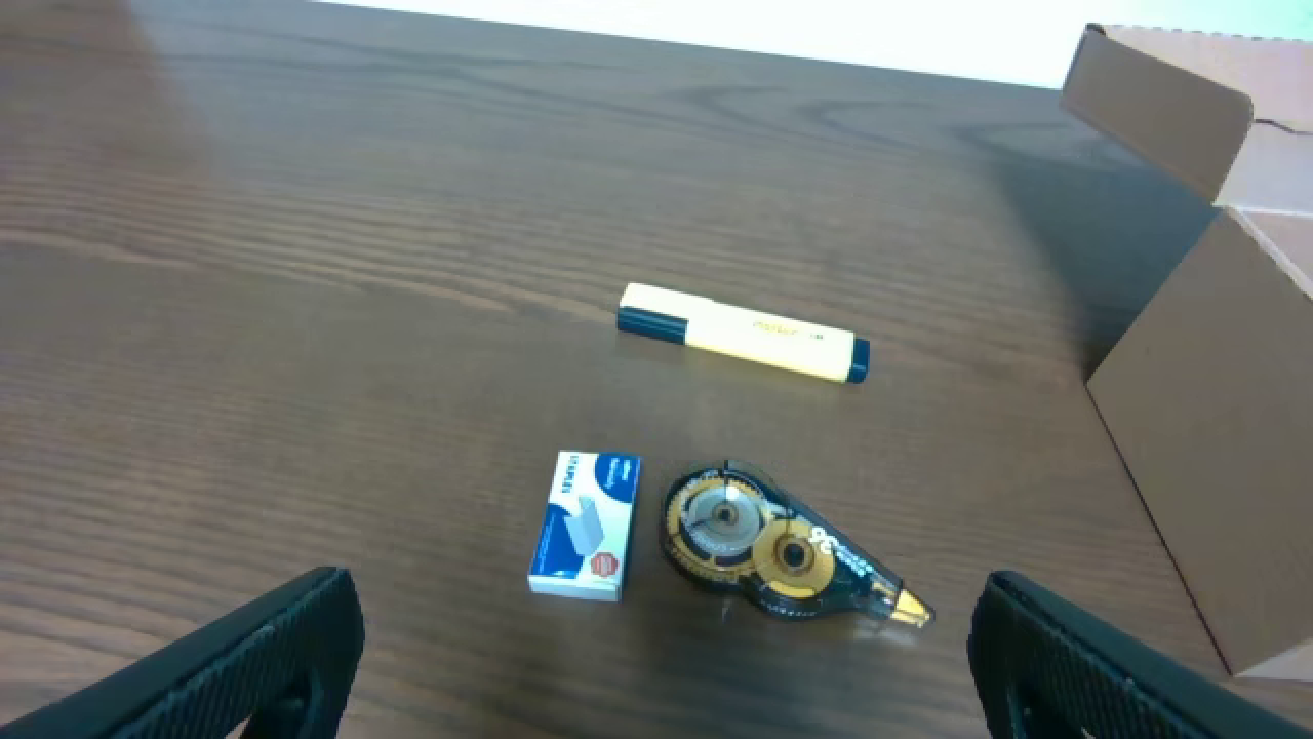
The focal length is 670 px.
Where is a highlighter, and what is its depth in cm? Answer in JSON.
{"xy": [805, 347], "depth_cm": 30.1}
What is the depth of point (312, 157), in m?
0.404
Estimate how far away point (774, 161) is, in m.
0.434
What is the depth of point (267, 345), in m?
0.297
